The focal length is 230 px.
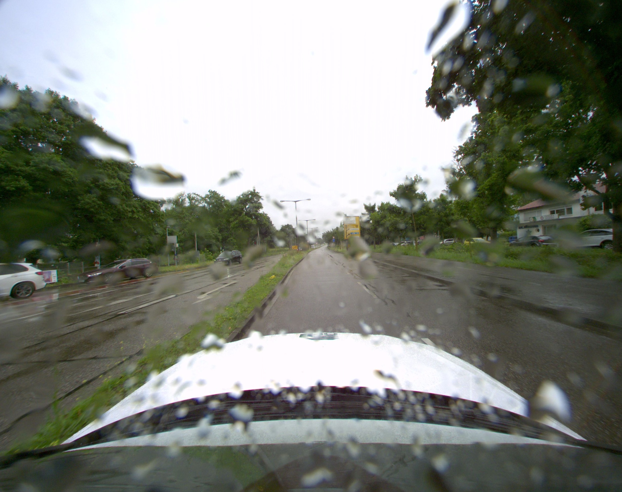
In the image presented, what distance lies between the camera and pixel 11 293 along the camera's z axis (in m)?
10.7

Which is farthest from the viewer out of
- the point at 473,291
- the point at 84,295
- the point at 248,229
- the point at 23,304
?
the point at 248,229

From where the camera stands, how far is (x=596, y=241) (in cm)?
1674

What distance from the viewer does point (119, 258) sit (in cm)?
3469

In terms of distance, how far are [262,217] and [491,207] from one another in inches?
1309

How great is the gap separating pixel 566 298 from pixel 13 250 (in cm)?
3819

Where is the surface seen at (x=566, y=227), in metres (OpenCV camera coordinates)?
(30.43, -2.03, 28.22)

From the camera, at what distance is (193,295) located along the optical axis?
7996 millimetres

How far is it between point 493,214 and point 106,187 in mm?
41780

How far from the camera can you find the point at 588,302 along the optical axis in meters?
4.84

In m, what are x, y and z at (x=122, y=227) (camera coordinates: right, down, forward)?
(-27.60, -2.45, 33.27)

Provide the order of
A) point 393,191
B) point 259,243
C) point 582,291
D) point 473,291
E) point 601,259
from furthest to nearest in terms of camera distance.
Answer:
1. point 259,243
2. point 393,191
3. point 601,259
4. point 473,291
5. point 582,291

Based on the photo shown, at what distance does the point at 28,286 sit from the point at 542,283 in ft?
69.5

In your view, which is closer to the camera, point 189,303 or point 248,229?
point 189,303

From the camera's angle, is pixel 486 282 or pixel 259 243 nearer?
pixel 486 282

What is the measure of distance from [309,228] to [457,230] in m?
41.9

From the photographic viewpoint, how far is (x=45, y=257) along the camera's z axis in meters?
23.2

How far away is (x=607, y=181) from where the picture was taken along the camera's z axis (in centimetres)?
917

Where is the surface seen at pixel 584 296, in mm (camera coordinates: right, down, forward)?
(6135, 1163, 5305)

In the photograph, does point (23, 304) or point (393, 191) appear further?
point (393, 191)

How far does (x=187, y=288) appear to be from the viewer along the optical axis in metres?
9.74

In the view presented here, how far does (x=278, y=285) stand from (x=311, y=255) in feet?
94.4

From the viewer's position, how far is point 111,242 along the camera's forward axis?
29965mm
